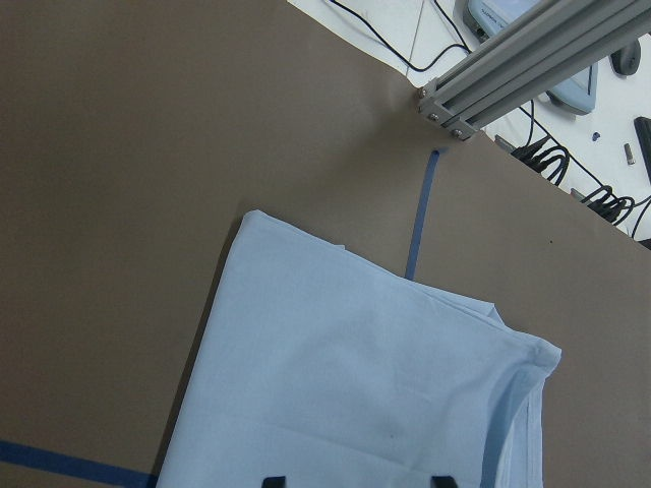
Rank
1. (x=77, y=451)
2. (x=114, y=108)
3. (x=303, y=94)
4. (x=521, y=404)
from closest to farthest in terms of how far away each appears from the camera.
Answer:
(x=77, y=451)
(x=114, y=108)
(x=303, y=94)
(x=521, y=404)

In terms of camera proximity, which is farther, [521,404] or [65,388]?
[521,404]

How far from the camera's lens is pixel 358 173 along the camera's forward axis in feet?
1.404

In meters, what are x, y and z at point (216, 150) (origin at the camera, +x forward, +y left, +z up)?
(0.363, 0.084, 0.074)

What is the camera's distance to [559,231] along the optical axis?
56.2 cm

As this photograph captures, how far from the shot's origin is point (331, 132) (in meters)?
0.423

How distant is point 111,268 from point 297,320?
0.136 metres

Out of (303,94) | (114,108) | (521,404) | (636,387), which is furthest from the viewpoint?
(636,387)

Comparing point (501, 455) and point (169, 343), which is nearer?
point (169, 343)

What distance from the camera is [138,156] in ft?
1.090

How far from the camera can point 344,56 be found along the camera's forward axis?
0.453 meters

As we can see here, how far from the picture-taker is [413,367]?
406 mm

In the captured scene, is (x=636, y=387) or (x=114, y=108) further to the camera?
(x=636, y=387)

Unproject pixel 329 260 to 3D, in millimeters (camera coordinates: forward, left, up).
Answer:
(389, -3, -12)

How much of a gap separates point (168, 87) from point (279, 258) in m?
0.153

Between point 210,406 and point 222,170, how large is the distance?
0.562 feet

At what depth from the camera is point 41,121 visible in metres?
0.306

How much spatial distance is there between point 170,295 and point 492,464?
1.050 ft

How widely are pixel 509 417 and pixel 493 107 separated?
29.6 centimetres

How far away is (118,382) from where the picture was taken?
11.50 inches

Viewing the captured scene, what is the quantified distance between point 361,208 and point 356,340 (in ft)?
0.379

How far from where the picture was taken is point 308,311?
1.210ft

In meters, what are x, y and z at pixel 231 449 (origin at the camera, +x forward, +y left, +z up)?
(0.315, 0.063, -0.135)
